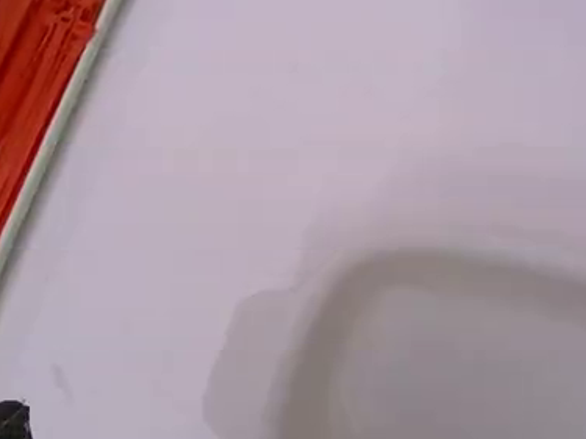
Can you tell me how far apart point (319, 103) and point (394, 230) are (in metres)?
0.073

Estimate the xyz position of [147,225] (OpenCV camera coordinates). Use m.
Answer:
(-0.069, 0.003, 0.298)

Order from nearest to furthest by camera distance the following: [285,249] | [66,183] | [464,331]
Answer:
[464,331], [285,249], [66,183]

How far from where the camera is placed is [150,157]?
30.7 centimetres

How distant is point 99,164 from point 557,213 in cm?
22.0

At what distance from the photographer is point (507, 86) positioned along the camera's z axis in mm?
286

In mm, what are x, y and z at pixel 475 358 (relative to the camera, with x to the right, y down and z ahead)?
(77, 59, 256)

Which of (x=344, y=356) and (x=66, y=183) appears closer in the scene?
(x=344, y=356)

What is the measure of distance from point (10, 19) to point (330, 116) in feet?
0.593

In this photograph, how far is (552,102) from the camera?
0.281 m

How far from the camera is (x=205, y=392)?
0.894 feet

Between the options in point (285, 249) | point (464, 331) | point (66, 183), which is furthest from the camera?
point (66, 183)

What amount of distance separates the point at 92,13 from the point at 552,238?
25.5 cm

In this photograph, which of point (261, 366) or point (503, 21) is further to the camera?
point (503, 21)

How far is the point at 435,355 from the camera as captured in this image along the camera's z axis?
0.260 m

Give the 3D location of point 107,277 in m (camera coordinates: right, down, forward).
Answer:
(-0.087, 0.027, 0.294)

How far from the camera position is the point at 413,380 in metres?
0.258

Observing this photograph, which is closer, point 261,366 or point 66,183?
point 261,366

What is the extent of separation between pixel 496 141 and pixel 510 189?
0.080ft

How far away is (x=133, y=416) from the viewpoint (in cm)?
27.5

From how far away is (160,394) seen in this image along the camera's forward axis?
0.905ft

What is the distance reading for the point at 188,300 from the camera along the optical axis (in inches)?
11.21

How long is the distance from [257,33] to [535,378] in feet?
0.694
